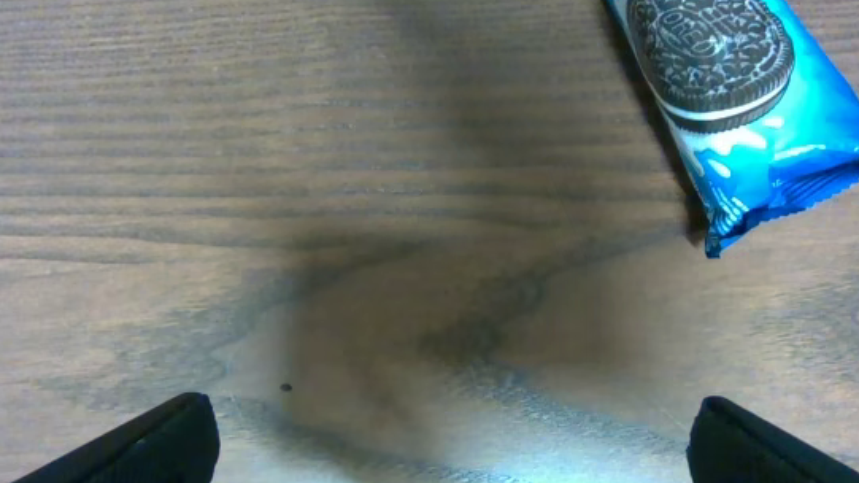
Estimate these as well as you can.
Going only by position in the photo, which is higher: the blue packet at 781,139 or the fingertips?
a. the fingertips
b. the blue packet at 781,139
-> b. the blue packet at 781,139
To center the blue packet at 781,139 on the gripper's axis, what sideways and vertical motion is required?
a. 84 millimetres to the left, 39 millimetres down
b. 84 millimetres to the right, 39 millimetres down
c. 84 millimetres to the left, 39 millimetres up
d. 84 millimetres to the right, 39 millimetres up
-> d. 84 millimetres to the right, 39 millimetres up
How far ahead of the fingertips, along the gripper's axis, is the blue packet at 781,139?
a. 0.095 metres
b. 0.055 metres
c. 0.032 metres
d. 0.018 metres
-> b. 0.055 metres
